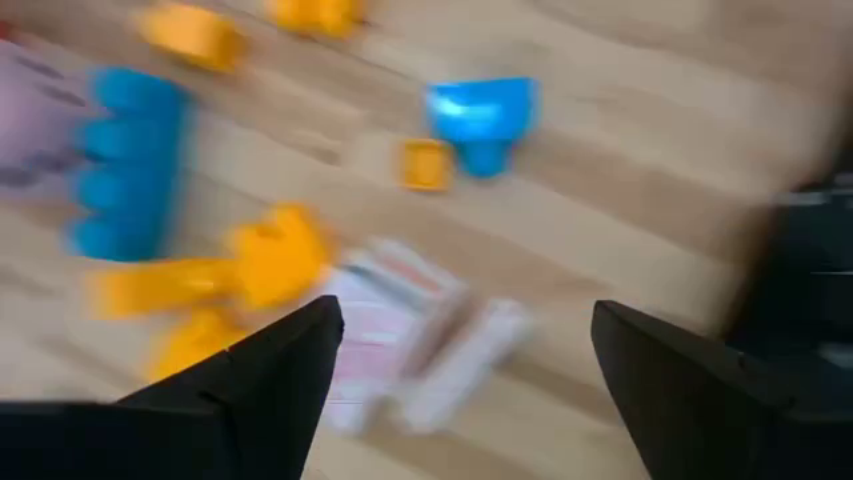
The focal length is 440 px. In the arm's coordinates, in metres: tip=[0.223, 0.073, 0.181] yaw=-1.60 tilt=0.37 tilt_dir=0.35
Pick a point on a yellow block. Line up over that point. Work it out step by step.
Yellow block: pixel (140, 288)
Spot straight below the gripper: (482, 264)
Error right in the picture: about -0.213 m
Error up in the picture: about -0.013 m
Picture right, in the arm's axes = (cos(yaw), sin(yaw)) = (cos(-1.60), sin(-1.60)) = (-0.029, -1.000)
Picture up, in the arm's axes = (-sin(yaw), cos(yaw)) = (1.000, -0.029)
Move = error right * picture right + error up * picture up = -0.213 * (-0.029, -1.000) + (-0.013) * (1.000, -0.029) = (-0.007, 0.213) m
New position = tip + move = (0.223, 0.073) + (-0.007, 0.213) = (0.216, 0.286) m
Distance to move = sqrt((-0.007)^2 + 0.213^2) = 0.213 m
Lined up already (within 0.02 m)? 0.213 >= 0.02, so no
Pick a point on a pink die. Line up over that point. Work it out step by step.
Pink die: pixel (45, 108)
Spot straight below the gripper: (482, 264)
Error right in the picture: about -0.280 m
Error up in the picture: about 0.102 m
Picture right, in the arm's axes = (cos(yaw), sin(yaw)) = (cos(-1.60), sin(-1.60)) = (-0.029, -1.000)
Picture up, in the arm's axes = (-sin(yaw), cos(yaw)) = (1.000, -0.029)
Move = error right * picture right + error up * picture up = -0.280 * (-0.029, -1.000) + 0.102 * (1.000, -0.029) = (0.110, 0.277) m
New position = tip + move = (0.223, 0.073) + (0.110, 0.277) = (0.333, 0.350) m
Distance to move = sqrt(0.110^2 + 0.277^2) = 0.298 m
Lined up already (within 0.02 m)? 0.298 >= 0.02, so no
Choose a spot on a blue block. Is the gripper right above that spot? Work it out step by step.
Blue block: pixel (128, 140)
Spot straight below the gripper: (482, 264)
Error right in the picture: about -0.225 m
Error up in the picture: about 0.081 m
Picture right, in the arm's axes = (cos(yaw), sin(yaw)) = (cos(-1.60), sin(-1.60)) = (-0.029, -1.000)
Picture up, in the arm's axes = (-sin(yaw), cos(yaw)) = (1.000, -0.029)
Move = error right * picture right + error up * picture up = -0.225 * (-0.029, -1.000) + 0.081 * (1.000, -0.029) = (0.088, 0.223) m
New position = tip + move = (0.223, 0.073) + (0.088, 0.223) = (0.311, 0.296) m
Distance to move = sqrt(0.088^2 + 0.223^2) = 0.240 m
Lined up (within 0.02 m)? 0.240 >= 0.02, so no
